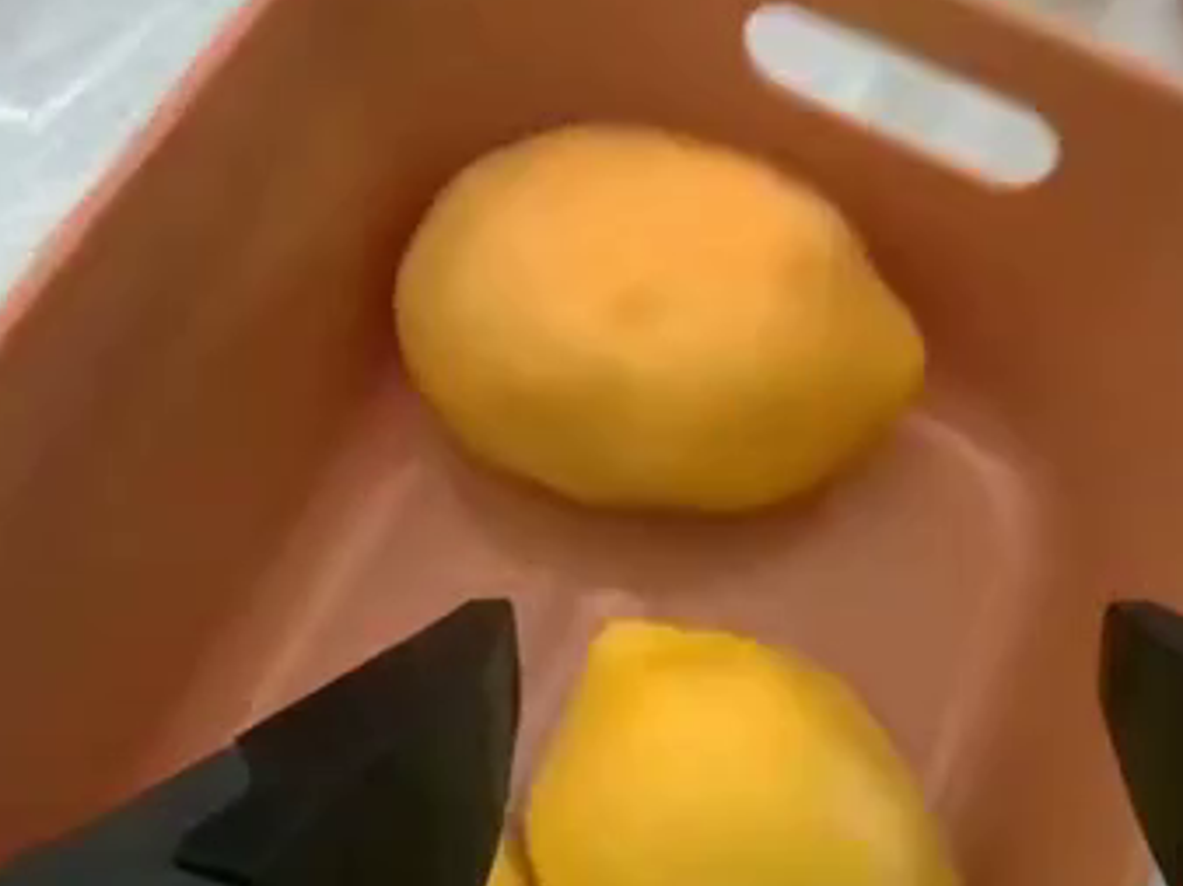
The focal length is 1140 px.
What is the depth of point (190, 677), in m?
0.168
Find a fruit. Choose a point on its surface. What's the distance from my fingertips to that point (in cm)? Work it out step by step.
Where the fingertips would meet: at (814, 673), depth ≈ 11.0 cm
Fruit: at (736, 835), depth ≈ 13.1 cm
Ahead = object depth − fingertip depth = 13.1 − 11.0 = 2.1 cm
Right of the fingertips ≈ -0.7 cm
Down from the fingertips ≈ 2.3 cm
Straight-line distance = √(ahead² + right² + down²) = √(2.1² + (-0.7)² + 2.3²) = 3.2 cm
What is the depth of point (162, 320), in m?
0.135
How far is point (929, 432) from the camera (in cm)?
20.1
